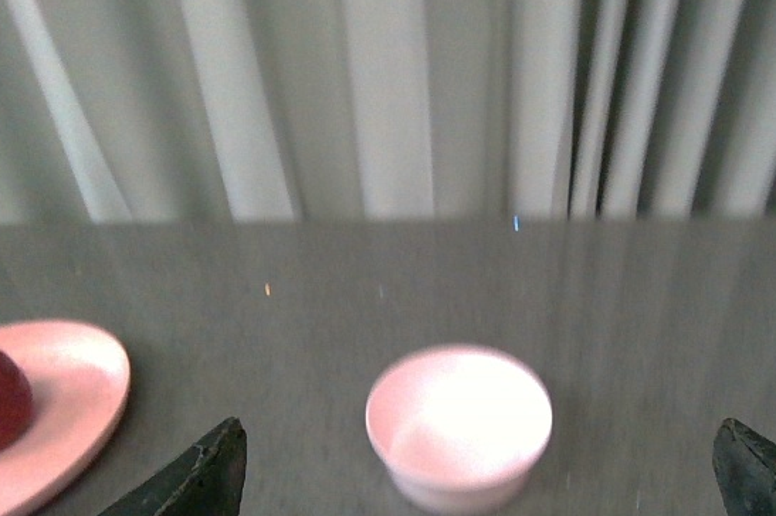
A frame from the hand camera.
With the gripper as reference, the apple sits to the left.
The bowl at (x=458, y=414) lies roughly 33.0 centimeters from the fingertips.
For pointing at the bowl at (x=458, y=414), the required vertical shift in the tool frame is down.
